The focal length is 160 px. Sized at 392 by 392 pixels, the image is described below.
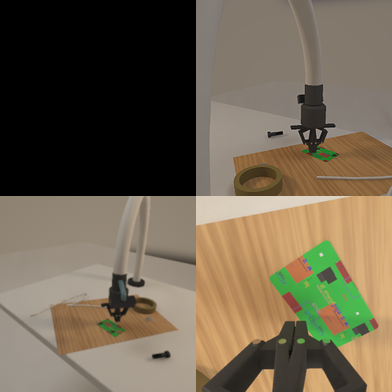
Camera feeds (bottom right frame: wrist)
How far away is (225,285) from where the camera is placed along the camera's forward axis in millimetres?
136

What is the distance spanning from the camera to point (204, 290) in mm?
140

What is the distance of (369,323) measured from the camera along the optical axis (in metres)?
0.129

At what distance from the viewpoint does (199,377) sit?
0.174 m

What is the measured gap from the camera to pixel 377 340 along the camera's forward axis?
13.5 cm

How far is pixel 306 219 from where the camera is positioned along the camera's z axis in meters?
0.107

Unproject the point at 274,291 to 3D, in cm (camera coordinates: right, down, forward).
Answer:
(-1.5, -0.2, 13.1)

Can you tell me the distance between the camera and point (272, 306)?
0.137 m

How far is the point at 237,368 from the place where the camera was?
0.272 feet

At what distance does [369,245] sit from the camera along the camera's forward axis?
0.107 m

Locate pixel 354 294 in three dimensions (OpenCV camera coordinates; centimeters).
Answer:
(4.8, 0.0, 12.1)

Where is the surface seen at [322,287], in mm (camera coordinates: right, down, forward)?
(23, -5, 123)
